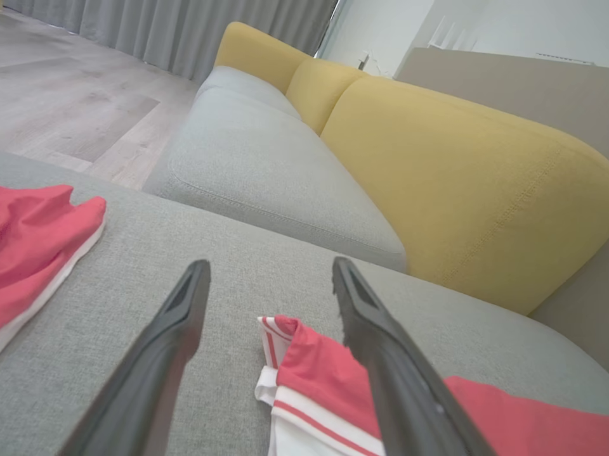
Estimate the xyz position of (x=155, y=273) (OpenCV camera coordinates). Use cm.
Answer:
(-12.2, 3.7, 24.0)

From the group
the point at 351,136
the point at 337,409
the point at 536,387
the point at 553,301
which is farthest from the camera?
the point at 351,136

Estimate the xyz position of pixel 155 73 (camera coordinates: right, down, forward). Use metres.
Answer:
(-1.375, -1.446, 2.768)

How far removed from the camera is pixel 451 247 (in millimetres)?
686

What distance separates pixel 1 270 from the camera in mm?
163

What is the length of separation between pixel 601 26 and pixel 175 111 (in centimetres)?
209.2

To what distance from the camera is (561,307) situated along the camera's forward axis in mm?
748

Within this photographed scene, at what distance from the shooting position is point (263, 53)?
2503mm

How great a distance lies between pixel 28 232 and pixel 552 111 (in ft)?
3.951

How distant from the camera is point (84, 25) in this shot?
2800 mm

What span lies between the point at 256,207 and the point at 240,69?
2397mm

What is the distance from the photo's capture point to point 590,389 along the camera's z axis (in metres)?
0.439

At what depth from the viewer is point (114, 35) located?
2907 millimetres

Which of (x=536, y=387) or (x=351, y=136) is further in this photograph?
(x=351, y=136)

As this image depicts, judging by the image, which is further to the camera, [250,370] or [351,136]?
[351,136]

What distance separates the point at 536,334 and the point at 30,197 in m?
0.696

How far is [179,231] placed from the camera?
12.25 inches

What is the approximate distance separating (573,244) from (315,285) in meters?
0.621

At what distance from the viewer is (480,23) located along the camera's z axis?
1698 millimetres

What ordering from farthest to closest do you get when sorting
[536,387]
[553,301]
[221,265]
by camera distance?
[553,301]
[536,387]
[221,265]

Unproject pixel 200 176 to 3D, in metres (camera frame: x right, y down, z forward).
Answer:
(-0.183, -0.091, 0.532)

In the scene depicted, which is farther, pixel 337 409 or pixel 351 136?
pixel 351 136

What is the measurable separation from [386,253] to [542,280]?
13.74 inches
